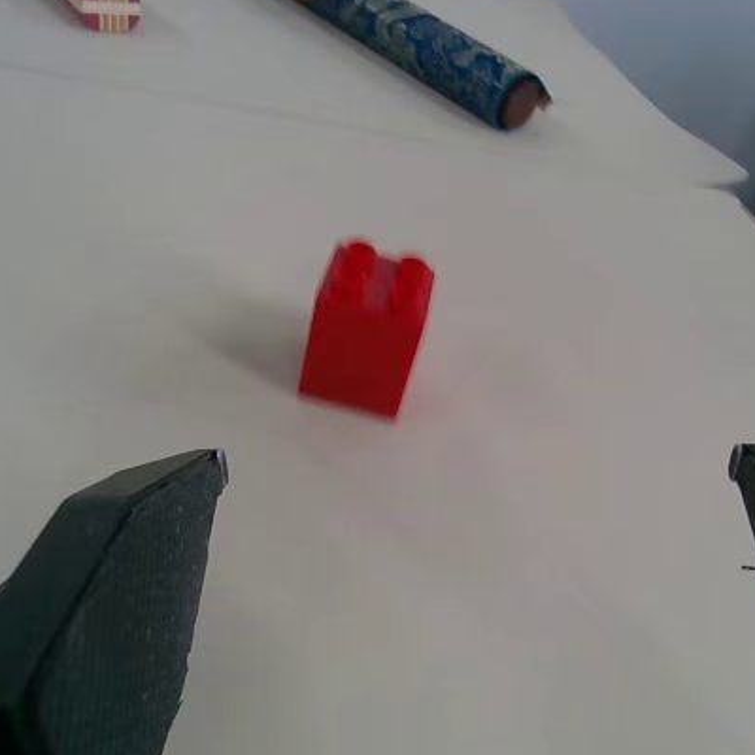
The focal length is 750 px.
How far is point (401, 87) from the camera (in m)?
0.456
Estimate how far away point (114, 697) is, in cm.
6.8
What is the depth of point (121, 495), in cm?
7.6
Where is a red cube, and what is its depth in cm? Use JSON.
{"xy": [365, 329], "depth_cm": 21.1}
